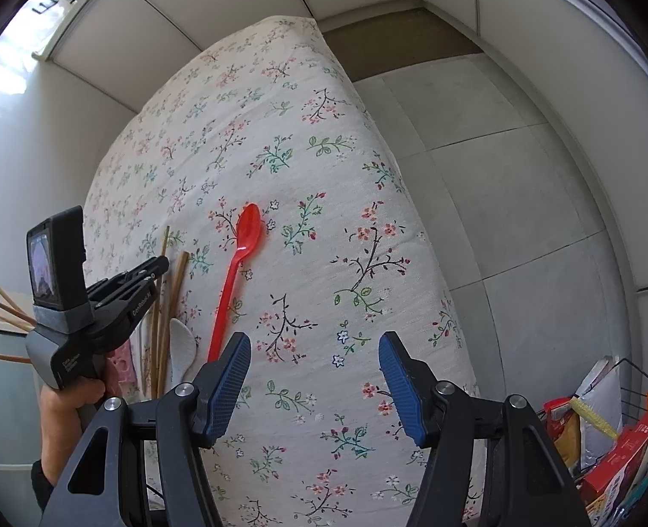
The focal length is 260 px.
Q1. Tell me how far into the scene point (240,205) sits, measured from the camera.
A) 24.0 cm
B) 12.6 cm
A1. A

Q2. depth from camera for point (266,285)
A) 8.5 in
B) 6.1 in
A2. A

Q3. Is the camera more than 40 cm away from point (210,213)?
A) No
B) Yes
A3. A

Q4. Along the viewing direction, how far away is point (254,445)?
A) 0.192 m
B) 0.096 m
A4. A

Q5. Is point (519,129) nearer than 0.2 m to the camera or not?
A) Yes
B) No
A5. B

